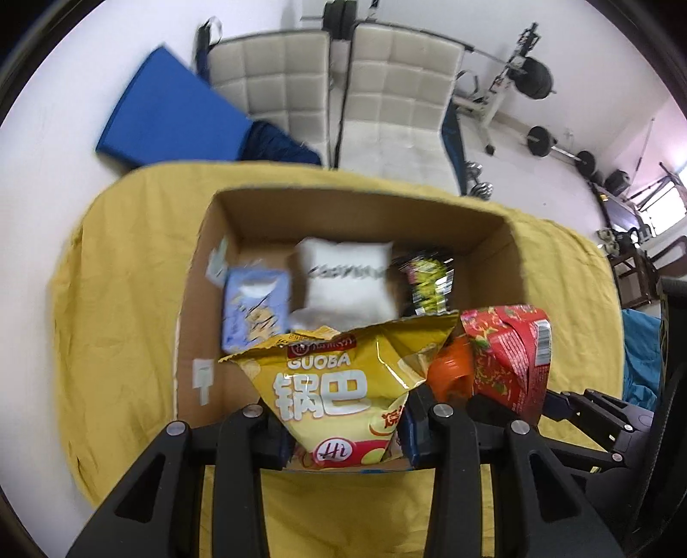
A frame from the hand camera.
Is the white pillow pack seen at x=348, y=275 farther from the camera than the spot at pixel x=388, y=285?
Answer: no
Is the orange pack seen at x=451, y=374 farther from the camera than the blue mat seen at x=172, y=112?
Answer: no
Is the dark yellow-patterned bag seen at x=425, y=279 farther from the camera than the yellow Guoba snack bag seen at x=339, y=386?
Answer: yes
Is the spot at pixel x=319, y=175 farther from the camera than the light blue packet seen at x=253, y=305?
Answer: yes
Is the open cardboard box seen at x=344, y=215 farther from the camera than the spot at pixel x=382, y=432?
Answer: yes
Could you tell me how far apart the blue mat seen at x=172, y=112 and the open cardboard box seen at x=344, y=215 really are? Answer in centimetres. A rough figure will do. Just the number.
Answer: 52
